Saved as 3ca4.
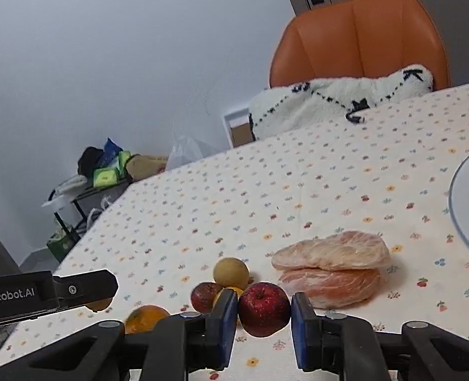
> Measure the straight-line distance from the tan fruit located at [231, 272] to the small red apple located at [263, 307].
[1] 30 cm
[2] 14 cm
[2]
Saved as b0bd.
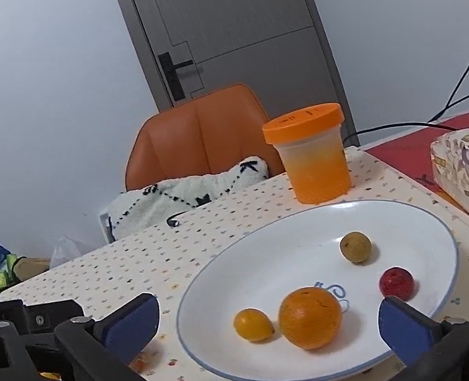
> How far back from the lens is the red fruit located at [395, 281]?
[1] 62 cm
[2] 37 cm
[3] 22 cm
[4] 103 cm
[3]
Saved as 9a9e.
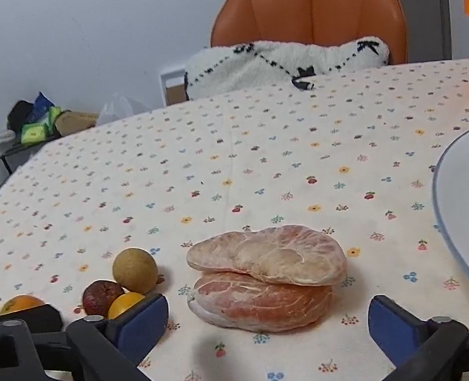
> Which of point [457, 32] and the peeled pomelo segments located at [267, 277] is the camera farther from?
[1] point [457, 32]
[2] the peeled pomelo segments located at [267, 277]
[1]
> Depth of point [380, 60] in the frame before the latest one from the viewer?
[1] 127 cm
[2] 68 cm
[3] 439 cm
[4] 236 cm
[1]
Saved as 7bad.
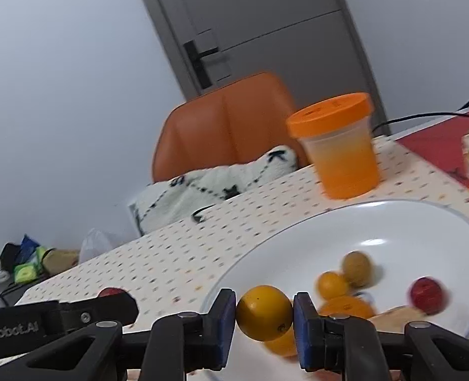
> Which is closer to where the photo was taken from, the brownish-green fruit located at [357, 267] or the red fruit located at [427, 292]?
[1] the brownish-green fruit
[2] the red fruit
[2]
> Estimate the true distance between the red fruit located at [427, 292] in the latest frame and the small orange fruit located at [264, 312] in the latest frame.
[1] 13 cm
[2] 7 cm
[1]
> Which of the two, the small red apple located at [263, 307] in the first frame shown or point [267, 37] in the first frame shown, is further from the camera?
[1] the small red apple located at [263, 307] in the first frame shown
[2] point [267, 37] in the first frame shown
[2]
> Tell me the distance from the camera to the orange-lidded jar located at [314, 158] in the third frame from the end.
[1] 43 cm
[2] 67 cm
[1]
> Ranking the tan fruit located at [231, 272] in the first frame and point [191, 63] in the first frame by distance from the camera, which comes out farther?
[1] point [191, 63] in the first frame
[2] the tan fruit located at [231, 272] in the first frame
[1]
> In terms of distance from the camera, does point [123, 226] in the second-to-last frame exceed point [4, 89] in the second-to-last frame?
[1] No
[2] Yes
[1]
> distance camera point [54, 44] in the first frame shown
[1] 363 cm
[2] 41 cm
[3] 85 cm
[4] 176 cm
[4]
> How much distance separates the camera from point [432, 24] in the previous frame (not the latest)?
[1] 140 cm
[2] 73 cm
[1]
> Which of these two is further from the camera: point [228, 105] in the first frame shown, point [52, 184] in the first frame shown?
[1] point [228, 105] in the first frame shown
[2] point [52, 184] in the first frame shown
[2]
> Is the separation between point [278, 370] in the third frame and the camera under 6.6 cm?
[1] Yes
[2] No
[2]
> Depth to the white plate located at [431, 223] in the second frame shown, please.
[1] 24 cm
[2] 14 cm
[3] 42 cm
[1]
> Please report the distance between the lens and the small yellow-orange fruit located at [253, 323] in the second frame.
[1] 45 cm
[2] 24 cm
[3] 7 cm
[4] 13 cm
[2]
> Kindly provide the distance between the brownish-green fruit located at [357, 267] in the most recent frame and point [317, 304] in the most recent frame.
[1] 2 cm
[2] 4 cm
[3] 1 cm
[2]
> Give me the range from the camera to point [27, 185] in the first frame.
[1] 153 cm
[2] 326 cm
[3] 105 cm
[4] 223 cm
[4]
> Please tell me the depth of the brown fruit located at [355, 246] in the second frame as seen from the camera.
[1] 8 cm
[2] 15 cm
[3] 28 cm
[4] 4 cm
[3]
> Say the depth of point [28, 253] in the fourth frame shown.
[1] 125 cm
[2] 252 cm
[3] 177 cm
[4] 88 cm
[3]
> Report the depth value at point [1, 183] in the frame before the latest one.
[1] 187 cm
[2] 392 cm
[1]
